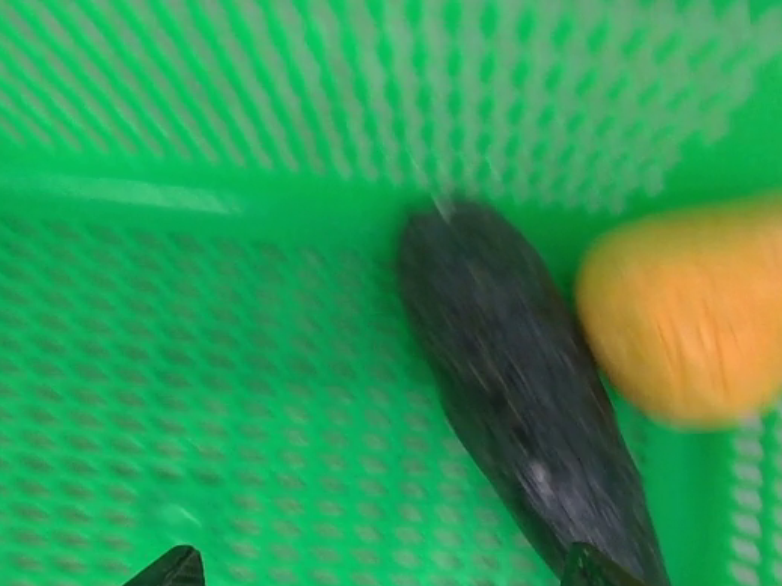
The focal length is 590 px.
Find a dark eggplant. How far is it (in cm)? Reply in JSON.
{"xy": [526, 405], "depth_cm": 14.1}
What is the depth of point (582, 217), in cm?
16.9
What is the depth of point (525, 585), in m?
0.175
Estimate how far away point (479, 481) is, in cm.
17.5
